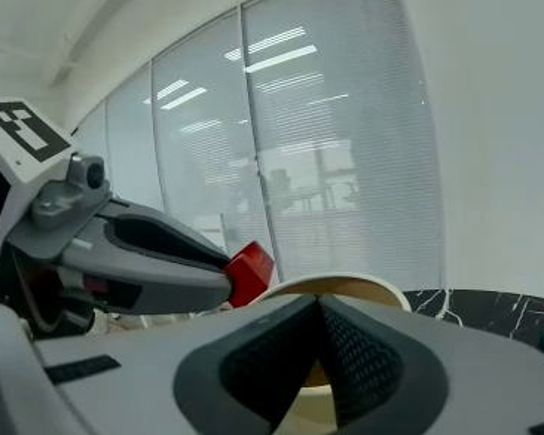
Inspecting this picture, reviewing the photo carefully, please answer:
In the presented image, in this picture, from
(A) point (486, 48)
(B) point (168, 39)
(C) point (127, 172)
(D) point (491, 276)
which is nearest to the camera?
(A) point (486, 48)

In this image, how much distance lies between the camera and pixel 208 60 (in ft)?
4.879

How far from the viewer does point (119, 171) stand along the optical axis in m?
2.378

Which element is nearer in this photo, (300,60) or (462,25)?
(462,25)

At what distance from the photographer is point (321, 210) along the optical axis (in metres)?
1.332

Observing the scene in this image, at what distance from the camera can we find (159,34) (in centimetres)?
167.3

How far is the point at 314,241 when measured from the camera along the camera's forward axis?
1409 millimetres

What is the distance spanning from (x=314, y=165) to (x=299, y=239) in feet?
1.611

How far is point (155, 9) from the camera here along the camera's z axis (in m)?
1.659

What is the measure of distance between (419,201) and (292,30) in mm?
1326

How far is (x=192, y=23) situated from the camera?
1.466 metres

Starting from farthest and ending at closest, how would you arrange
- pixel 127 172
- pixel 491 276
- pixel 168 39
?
pixel 127 172
pixel 168 39
pixel 491 276

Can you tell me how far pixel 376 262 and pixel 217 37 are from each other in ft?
6.423

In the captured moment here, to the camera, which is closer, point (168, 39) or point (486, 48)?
point (486, 48)

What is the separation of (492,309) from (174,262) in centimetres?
53.0

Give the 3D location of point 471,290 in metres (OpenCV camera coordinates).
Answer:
(0.436, 0.186, 0.379)

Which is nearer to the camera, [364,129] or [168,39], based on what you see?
[364,129]

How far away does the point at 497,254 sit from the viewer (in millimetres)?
838

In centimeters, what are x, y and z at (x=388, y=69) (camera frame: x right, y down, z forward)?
(60.7, -80.4, 93.5)

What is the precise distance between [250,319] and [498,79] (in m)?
1.411

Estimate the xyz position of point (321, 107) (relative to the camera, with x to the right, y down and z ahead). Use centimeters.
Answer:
(27.3, -63.8, 117.7)

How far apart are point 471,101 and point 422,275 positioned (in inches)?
39.81

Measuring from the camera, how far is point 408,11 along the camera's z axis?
750 millimetres
